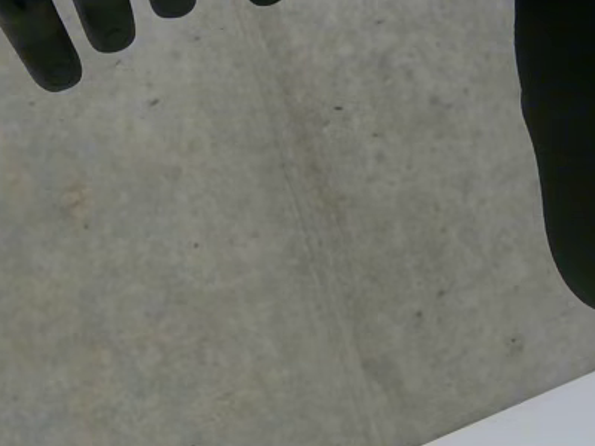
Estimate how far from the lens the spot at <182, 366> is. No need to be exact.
It's about 0.66 m away.

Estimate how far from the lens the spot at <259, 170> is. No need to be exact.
It's about 0.69 m away.

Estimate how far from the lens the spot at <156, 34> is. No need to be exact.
It's about 0.67 m away.

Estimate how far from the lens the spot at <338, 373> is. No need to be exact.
It's about 0.70 m away.

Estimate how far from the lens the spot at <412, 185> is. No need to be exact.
It's about 0.73 m away.

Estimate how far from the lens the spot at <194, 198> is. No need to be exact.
It's about 0.67 m away.

